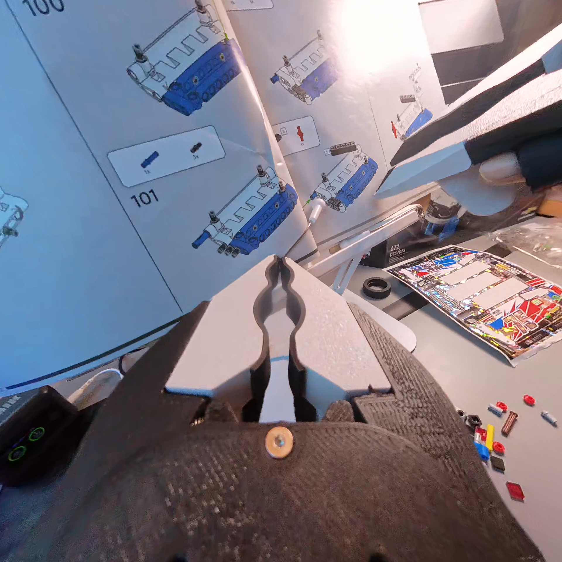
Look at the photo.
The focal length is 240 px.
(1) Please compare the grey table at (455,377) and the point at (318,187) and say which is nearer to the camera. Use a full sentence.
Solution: Out of the grey table at (455,377) and the point at (318,187), closest to the camera is the point at (318,187).
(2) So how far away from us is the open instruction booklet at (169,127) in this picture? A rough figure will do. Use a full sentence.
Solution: Judging by eye, the open instruction booklet at (169,127) is 122 millimetres from the camera.
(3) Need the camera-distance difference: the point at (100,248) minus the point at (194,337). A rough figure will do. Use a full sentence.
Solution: How much farther the point at (100,248) is than the point at (194,337) from the camera: 40 millimetres.
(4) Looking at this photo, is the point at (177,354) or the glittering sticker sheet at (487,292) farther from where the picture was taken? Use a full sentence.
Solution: When the point at (177,354) and the glittering sticker sheet at (487,292) are compared by camera distance, the farther is the glittering sticker sheet at (487,292).
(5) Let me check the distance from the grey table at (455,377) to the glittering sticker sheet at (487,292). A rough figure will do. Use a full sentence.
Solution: The 3D distance between the grey table at (455,377) and the glittering sticker sheet at (487,292) comes to 152 millimetres.
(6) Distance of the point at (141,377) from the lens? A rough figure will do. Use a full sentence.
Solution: Relative to the camera, the point at (141,377) sits at a depth of 67 millimetres.
